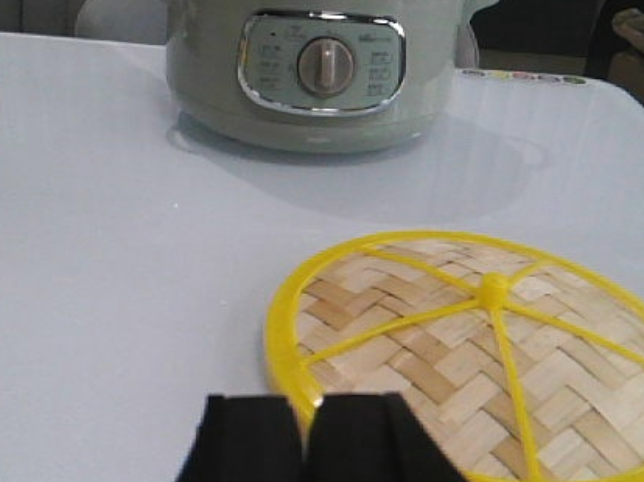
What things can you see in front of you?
I can see a round woven disc with a yellow rim, a pale green appliance with a control dial, and a white table.
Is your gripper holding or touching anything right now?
It doesn't appear to be holding anything.
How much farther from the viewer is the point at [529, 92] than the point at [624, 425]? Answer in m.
0.487
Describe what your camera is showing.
The dark tips of my gripper are in front of a round woven piece with a yellow frame on a white tabletop, with a grey-green cooker-like appliance standing behind it.
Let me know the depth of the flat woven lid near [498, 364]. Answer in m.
0.352
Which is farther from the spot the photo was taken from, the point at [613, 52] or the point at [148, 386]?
point at [613, 52]
